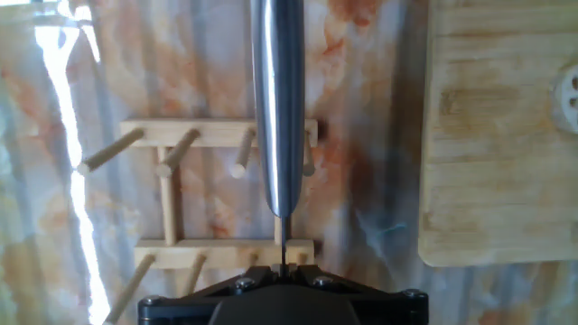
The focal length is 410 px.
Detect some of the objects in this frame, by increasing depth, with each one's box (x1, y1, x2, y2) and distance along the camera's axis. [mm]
wooden peg rack: [77, 118, 318, 324], 329 mm
wooden cutting board: [419, 0, 578, 266], 344 mm

